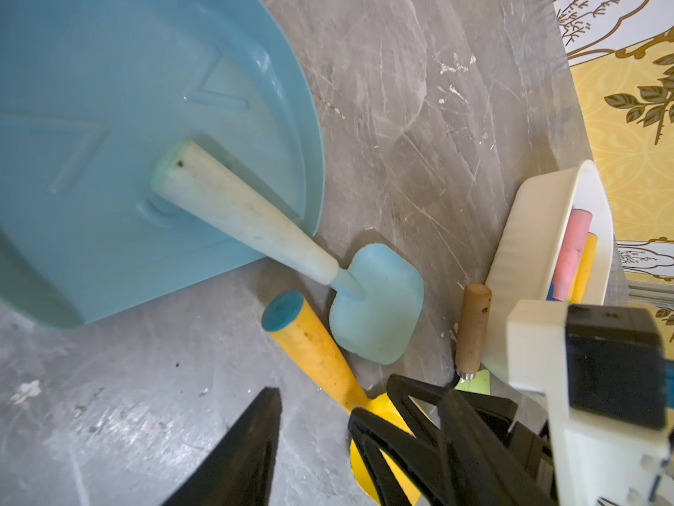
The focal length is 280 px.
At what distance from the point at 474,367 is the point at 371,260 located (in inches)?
6.00

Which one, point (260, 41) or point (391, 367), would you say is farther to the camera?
point (391, 367)

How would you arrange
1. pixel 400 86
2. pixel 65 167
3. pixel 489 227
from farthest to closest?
pixel 489 227
pixel 400 86
pixel 65 167

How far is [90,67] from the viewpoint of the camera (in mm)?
116

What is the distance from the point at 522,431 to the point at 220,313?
0.570 feet

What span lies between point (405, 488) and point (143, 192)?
20.0cm

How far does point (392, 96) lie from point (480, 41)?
0.479 ft

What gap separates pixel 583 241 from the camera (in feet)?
0.984

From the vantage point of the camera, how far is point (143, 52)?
0.413 ft

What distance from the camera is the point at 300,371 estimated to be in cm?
18.8

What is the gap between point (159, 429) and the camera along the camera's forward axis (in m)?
0.147

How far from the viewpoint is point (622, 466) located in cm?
9.8

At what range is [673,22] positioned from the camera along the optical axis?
329 millimetres

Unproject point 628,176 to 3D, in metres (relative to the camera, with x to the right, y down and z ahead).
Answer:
(0.560, -0.138, 0.501)

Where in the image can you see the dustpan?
[79,132]

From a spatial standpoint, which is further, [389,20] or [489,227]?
[489,227]

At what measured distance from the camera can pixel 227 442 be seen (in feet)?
0.234

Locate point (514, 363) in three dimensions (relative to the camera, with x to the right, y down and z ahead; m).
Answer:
(0.072, 0.042, 0.111)
